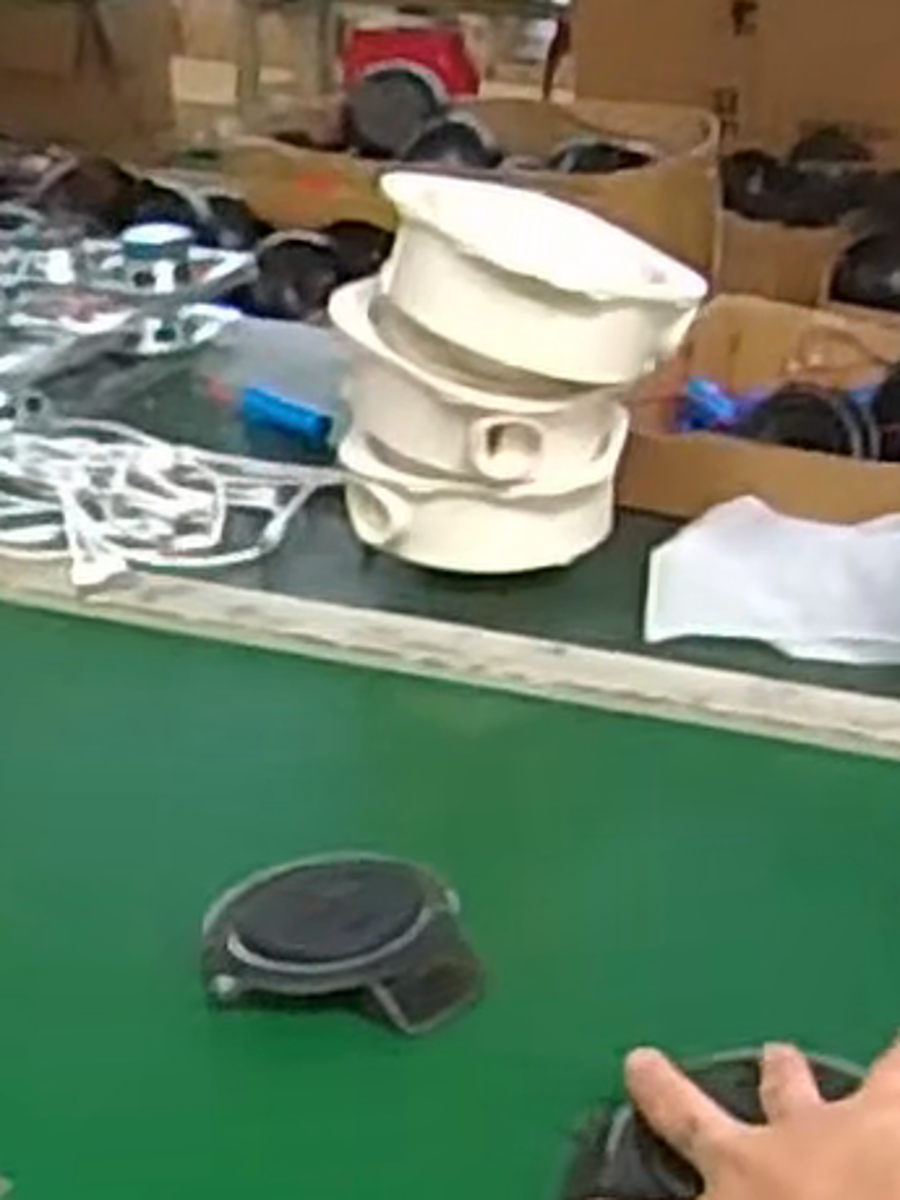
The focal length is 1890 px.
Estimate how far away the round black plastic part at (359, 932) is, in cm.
68.2
